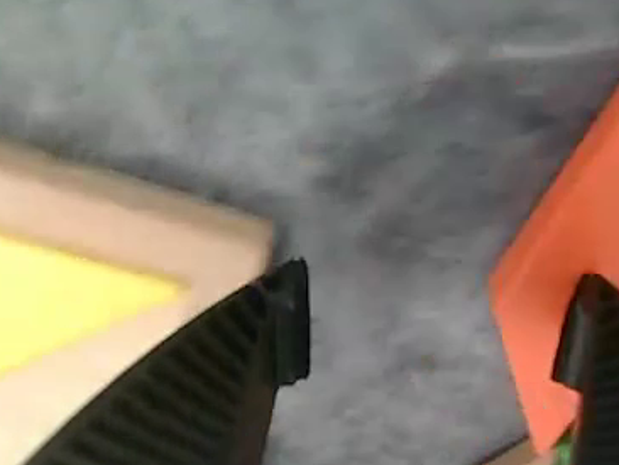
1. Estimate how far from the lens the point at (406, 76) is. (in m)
approx. 0.113 m
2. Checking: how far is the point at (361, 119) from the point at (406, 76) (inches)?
approx. 0.4 in
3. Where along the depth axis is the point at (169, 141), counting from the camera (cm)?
approx. 12.1 cm
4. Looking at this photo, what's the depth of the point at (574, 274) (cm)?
approx. 12.1 cm
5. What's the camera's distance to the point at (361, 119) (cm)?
approx. 11.7 cm
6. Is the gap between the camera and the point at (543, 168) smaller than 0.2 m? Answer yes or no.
yes
